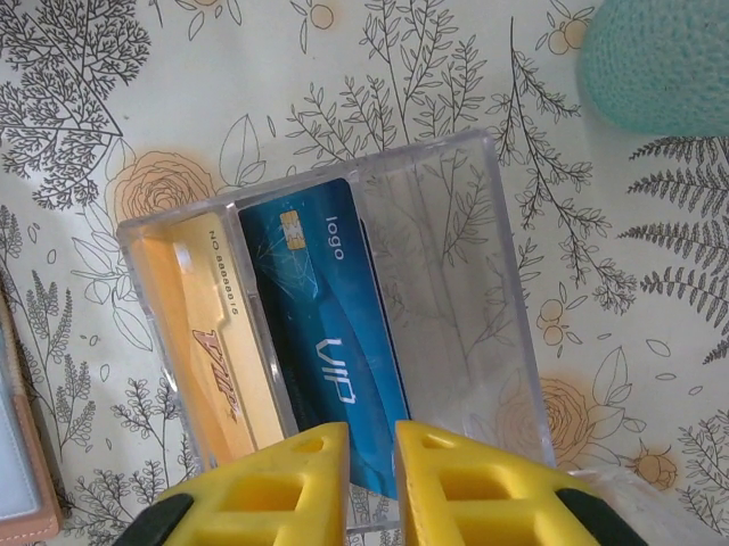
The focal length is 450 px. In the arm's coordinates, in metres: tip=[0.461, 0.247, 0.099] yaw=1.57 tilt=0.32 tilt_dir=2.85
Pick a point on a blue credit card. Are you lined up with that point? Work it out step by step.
Blue credit card: at (304, 236)
Going straight down, the gripper lands at: (361, 385)
Error right in the image: about -0.014 m
Error up in the image: about 0.042 m
Image right, in the arm's axes = (cos(yaw), sin(yaw)) = (cos(1.57), sin(1.57)) = (0.001, 1.000)
Image up, in the arm's axes = (-sin(yaw), cos(yaw)) = (-1.000, 0.001)
Move = error right * image right + error up * image up = -0.014 * (0.001, 1.000) + 0.042 * (-1.000, 0.001) = (-0.042, -0.014) m
New position = tip + move = (0.461, 0.247) + (-0.042, -0.014) = (0.419, 0.233) m
Length of the move = sqrt((-0.042)^2 + (-0.014)^2) = 0.044 m
Lined up (within 0.02 m)? 0.044 >= 0.02, so no
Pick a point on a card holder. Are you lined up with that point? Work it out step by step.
Card holder: at (29, 505)
Going straight down, the gripper lands at: (361, 385)
Error right in the image: about -0.125 m
Error up in the image: about -0.059 m
Image right, in the arm's axes = (cos(yaw), sin(yaw)) = (cos(1.57), sin(1.57)) = (0.001, 1.000)
Image up, in the arm's axes = (-sin(yaw), cos(yaw)) = (-1.000, 0.001)
Move = error right * image right + error up * image up = -0.125 * (0.001, 1.000) + (-0.059) * (-1.000, 0.001) = (0.059, -0.125) m
New position = tip + move = (0.461, 0.247) + (0.059, -0.125) = (0.520, 0.122) m
Length of the move = sqrt(0.059^2 + (-0.125)^2) = 0.138 m
Lined up (within 0.02 m)? 0.138 >= 0.02, so no
